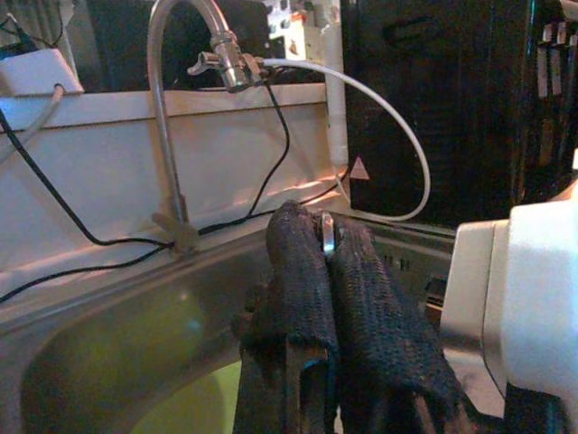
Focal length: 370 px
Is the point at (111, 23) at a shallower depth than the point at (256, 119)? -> Yes.
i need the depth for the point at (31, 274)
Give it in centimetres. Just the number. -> 45.6
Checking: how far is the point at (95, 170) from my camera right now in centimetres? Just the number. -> 47.9
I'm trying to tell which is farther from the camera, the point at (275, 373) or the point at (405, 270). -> point at (405, 270)
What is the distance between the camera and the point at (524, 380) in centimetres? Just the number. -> 8.2
